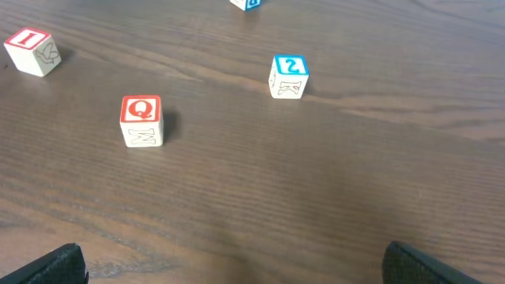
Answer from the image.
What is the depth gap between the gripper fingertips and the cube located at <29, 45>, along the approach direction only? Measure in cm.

About 22.0 cm

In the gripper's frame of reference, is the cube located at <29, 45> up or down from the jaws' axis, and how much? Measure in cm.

Up 4.6 cm

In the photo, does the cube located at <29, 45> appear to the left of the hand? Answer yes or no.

Yes

